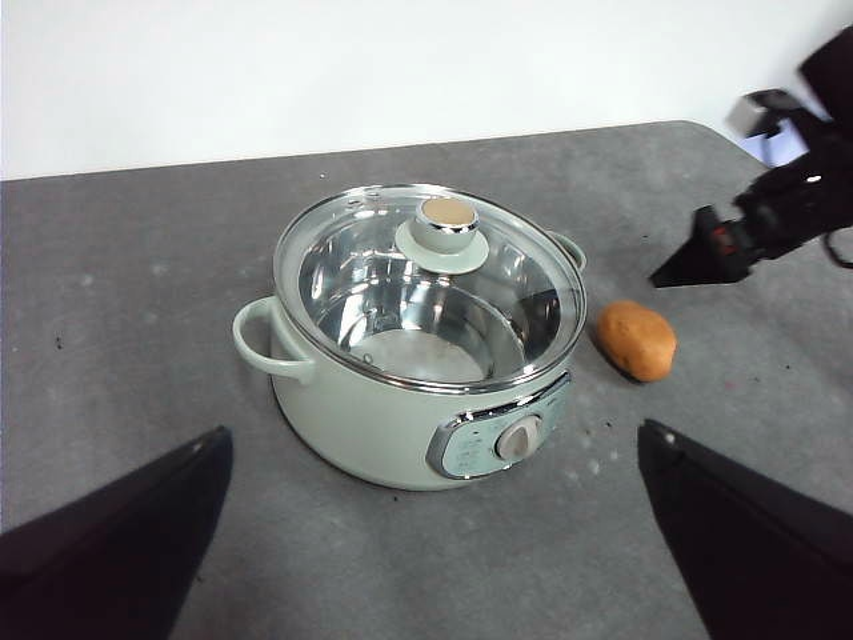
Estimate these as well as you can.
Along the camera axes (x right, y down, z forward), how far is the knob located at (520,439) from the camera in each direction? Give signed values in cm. 5.9, 8.3, 42.3
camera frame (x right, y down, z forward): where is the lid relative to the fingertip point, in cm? -0.7, -5.9, 43.8
